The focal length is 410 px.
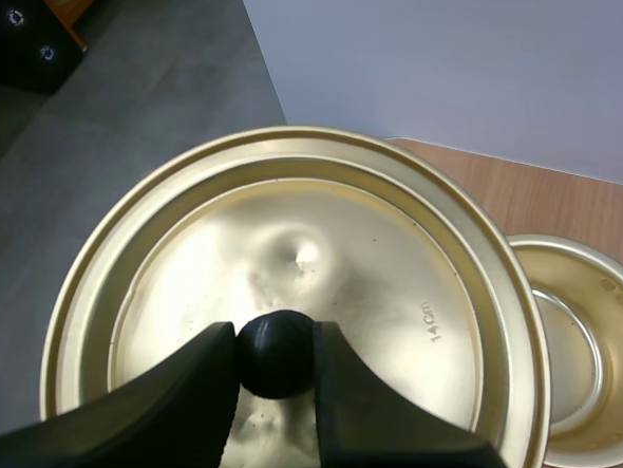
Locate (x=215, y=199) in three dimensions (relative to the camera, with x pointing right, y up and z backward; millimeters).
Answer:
(-36, 13, -155)

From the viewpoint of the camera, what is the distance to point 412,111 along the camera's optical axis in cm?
42.9

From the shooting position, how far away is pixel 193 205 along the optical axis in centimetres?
15.4

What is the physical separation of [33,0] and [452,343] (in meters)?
2.129

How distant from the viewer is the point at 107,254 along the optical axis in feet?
0.471

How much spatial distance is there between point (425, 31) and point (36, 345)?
4.518ft

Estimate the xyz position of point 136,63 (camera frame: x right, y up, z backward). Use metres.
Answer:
(-0.760, 0.741, -1.790)

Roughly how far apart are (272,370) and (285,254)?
46mm

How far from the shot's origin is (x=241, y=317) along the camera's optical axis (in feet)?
0.478

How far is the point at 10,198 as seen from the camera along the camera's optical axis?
153.2 centimetres

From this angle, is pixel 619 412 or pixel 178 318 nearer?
pixel 178 318

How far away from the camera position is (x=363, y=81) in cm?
41.7

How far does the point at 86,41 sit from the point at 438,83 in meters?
2.086

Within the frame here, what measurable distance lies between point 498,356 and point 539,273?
0.254 metres

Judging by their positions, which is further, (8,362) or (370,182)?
(8,362)

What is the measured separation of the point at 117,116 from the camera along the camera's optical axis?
64.81 inches

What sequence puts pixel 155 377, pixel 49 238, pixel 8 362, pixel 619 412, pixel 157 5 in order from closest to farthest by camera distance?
1. pixel 155 377
2. pixel 619 412
3. pixel 8 362
4. pixel 49 238
5. pixel 157 5

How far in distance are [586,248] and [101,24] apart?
90.74 inches

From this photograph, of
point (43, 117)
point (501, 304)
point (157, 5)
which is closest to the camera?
point (501, 304)

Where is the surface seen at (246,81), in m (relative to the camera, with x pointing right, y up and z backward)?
(-0.256, 0.600, -1.622)

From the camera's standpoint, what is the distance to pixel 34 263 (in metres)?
1.374

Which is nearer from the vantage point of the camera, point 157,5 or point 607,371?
point 607,371

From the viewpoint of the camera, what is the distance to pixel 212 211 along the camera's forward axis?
154 mm
